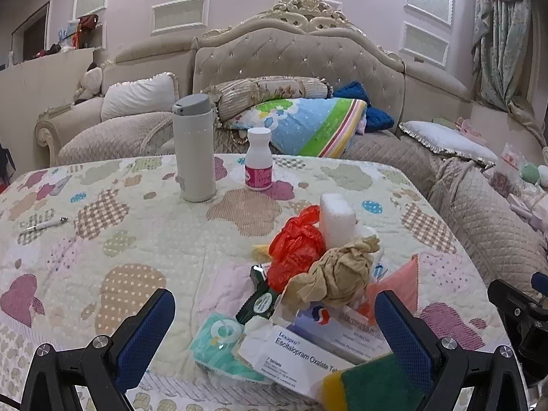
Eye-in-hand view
**Question:** Is the white pill bottle or is the folded blanket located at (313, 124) the farther one from the camera?
**Answer:** The folded blanket.

**Question:** From this photo, how wide is the white pill bottle?
**Answer:** 48 mm.

**Question:** Find the distance between the red plastic bag and the camera.
**Answer:** 238 mm.

**Question:** ok so the medicine box and the teal tissue pack, which one is further away from the camera in this shot
**Answer:** The teal tissue pack.

**Question:** What is the depth value of the green-yellow sponge?
**Answer:** 123 mm.

